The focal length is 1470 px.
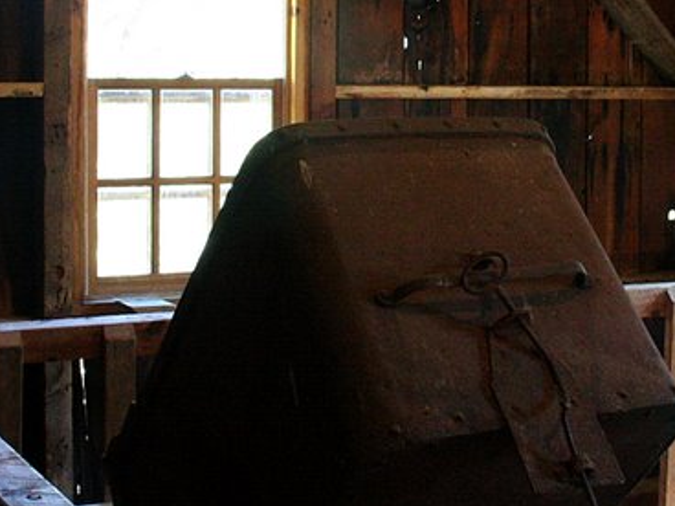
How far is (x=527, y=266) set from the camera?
109 inches

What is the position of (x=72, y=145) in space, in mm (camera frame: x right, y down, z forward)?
(-1022, -422, 5835)

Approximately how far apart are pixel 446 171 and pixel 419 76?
3.78 m

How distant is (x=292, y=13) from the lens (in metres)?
6.24

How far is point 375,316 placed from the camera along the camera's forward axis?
254 centimetres

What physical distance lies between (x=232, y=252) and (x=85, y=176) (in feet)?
10.7

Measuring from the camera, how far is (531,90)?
6710mm

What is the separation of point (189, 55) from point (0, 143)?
0.83 metres

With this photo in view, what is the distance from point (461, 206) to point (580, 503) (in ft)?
1.97

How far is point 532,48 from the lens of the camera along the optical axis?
6.80 metres

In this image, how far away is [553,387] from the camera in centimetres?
266

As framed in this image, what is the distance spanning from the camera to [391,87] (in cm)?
644

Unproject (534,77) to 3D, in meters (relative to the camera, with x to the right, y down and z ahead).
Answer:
(0.92, -0.82, 6.82)

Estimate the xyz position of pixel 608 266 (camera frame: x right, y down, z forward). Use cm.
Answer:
(54, 3, 292)

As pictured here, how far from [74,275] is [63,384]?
2.00ft

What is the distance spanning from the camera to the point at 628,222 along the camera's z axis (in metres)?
7.10

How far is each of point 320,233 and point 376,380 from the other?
298 millimetres

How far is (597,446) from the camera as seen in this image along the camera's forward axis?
8.75 feet
